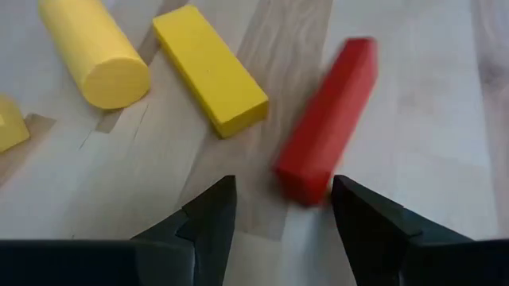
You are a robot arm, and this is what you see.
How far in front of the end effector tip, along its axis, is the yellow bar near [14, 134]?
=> roughly 1.2 centimetres
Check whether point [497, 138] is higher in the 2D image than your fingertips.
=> yes
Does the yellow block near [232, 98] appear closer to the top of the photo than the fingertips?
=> yes
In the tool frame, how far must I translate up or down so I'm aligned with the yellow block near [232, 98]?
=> up by 3.5 centimetres
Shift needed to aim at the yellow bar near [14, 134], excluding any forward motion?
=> left by 11.9 centimetres, up by 2.0 centimetres
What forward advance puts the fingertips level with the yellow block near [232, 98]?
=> roughly 1.9 centimetres
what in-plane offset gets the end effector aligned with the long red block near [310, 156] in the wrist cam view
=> right by 0.9 centimetres, up by 1.7 centimetres
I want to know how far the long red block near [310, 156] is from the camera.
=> roughly 9.8 centimetres
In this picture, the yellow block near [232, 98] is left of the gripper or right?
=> left
